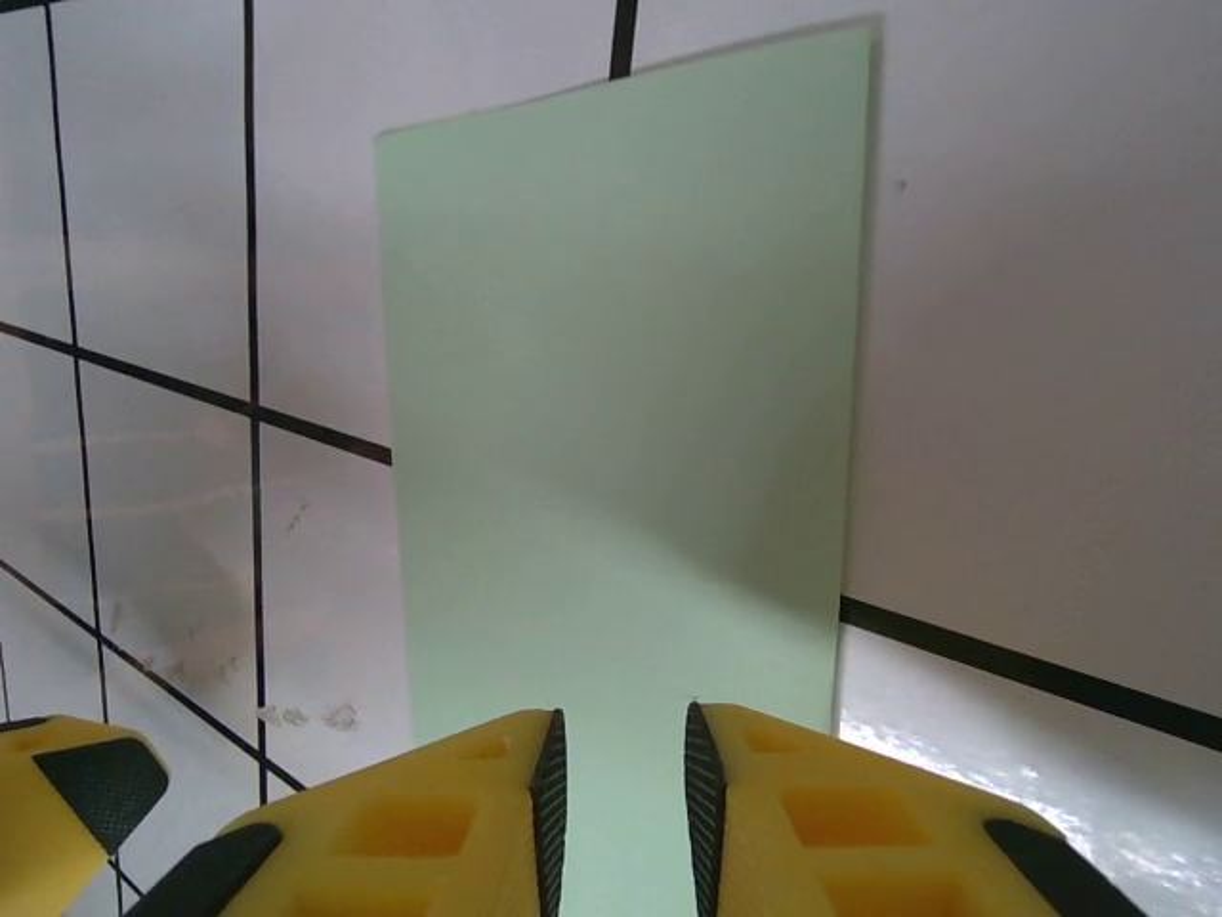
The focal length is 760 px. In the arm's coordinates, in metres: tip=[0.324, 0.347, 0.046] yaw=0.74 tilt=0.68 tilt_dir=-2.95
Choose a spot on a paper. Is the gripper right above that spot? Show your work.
Paper: pixel (621, 262)
Spot straight below the gripper: (742, 661)
Offset right in the image ~ -0.020 m
Offset up in the image ~ 0.063 m
Image right, in the arm's axes = (cos(yaw), sin(yaw)) = (cos(0.74), sin(0.74)) = (0.738, 0.674)
Image up, in the arm's axes = (-sin(yaw), cos(yaw)) = (-0.674, 0.738)
Move = offset right * image right + offset up * image up = -0.020 * (0.738, 0.674) + 0.063 * (-0.674, 0.738) = (-0.057, 0.033) m
Target = tip + move = (0.324, 0.347) + (-0.057, 0.033) = (0.267, 0.380) m
Length of the move = sqrt((-0.057)**2 + 0.033**2) = 0.066 m
Lined up (within 0.02 m)? 0.066 >= 0.02, so no
